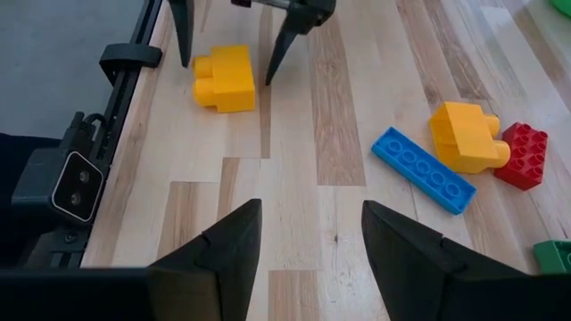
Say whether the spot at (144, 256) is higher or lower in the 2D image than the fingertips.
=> Lower
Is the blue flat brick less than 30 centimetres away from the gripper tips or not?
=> Yep
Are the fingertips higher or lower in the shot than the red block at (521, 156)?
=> Lower
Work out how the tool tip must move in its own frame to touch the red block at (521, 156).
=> 21.8 centimetres to the right / 3.8 centimetres down / 16.7 centimetres forward
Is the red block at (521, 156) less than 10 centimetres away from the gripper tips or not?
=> Nope
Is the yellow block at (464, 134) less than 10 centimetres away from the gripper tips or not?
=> Nope
